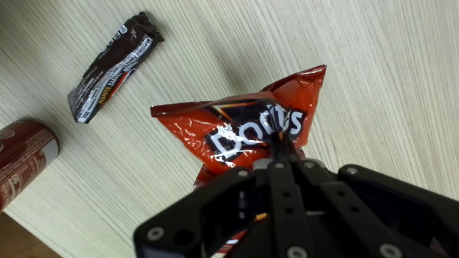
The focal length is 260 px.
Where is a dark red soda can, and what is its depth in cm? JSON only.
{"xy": [27, 161], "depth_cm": 24.5}
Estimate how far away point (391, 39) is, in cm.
27.2
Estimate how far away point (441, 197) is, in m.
0.100
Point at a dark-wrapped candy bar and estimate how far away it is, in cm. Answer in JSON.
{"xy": [113, 70], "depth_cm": 24.6}
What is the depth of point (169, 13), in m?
0.252
